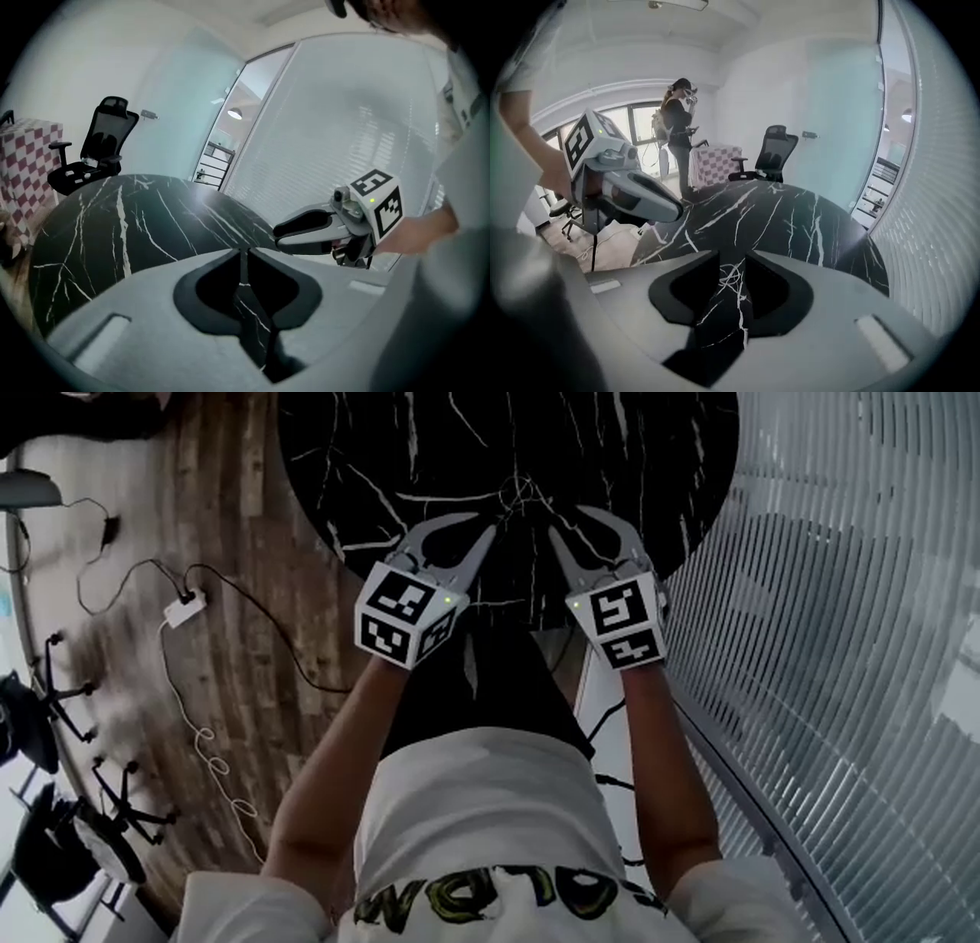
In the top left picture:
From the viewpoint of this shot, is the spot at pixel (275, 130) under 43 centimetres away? nope
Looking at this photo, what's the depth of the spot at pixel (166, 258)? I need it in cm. It's about 20.7 centimetres away.
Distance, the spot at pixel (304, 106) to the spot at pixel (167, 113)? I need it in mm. That's roughly 1470 millimetres.
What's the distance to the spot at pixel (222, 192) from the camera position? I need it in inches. About 39.5 inches from the camera.
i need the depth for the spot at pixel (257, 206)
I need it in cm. Looks like 73.9 centimetres.
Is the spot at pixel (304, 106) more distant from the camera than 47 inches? nope
